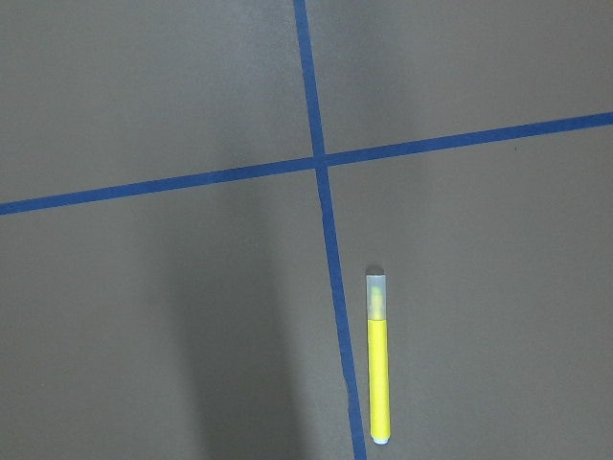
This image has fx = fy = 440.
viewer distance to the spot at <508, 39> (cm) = 36.4
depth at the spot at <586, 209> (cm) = 35.8
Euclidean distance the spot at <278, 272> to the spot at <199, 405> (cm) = 13.3
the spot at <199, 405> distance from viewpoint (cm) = 37.7
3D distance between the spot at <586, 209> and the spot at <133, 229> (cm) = 37.9
